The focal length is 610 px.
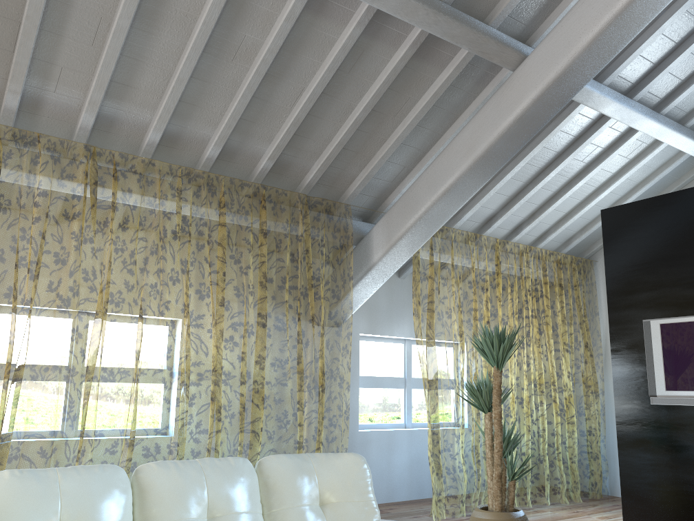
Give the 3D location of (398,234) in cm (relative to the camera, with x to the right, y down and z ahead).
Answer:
(41, -21, 489)

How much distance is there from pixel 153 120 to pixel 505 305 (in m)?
10.0

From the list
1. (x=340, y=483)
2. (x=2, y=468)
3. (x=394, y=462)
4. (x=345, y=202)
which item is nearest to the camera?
(x=340, y=483)

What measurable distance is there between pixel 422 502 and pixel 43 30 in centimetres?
505

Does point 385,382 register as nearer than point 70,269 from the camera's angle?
Yes

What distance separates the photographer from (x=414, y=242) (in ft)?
16.4

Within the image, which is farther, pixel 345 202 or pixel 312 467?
pixel 345 202

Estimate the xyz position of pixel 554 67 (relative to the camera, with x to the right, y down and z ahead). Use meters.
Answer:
(1.30, -1.21, 3.84)

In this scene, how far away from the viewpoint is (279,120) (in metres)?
4.34

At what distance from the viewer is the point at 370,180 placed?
512 centimetres

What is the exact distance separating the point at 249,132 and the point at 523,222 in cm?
318

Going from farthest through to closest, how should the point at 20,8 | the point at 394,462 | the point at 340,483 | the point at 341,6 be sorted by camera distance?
the point at 394,462 > the point at 341,6 > the point at 20,8 > the point at 340,483

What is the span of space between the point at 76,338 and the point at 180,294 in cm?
218

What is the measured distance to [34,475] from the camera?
1.88 metres

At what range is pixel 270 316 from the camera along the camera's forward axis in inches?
397

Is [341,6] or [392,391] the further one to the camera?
[392,391]

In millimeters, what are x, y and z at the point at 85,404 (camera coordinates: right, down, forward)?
(-7186, 3948, 16793)

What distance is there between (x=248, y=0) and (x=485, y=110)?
1.77 metres

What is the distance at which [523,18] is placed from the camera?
4.13 metres

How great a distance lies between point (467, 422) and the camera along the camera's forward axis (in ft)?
38.0

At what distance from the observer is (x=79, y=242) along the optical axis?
30.2 ft

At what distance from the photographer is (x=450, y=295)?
1175cm

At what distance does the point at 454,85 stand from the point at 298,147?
1.23 m
